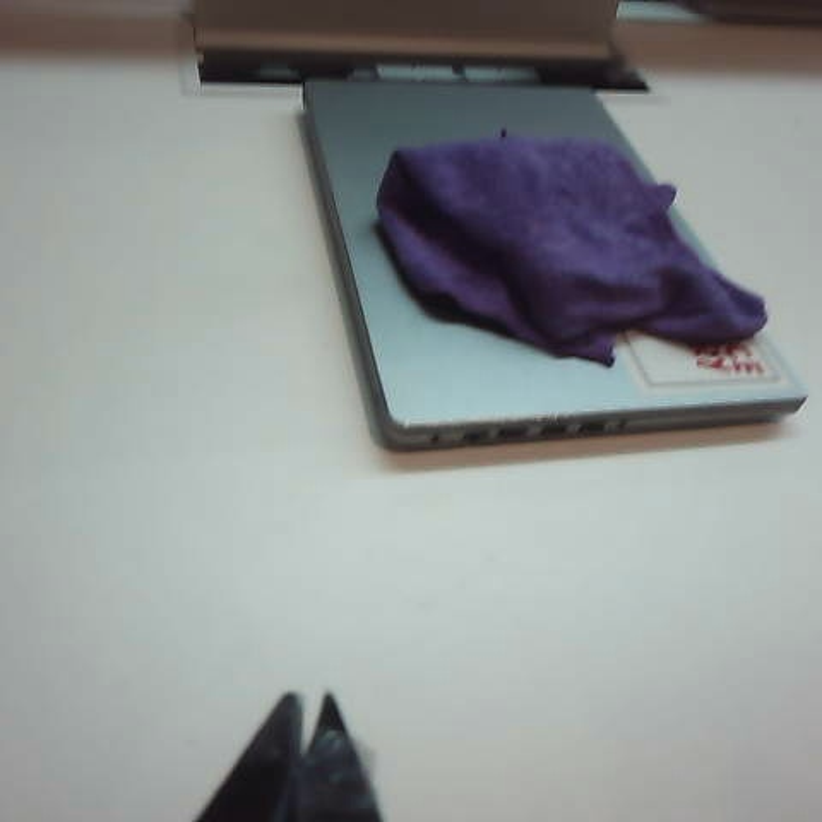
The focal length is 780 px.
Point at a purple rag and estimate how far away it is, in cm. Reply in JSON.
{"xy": [538, 235], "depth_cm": 40.8}
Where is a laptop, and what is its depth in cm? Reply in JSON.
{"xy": [451, 381], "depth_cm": 38.8}
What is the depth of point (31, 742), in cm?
27.5
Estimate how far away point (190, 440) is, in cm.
37.0
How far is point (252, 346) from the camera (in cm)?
41.6
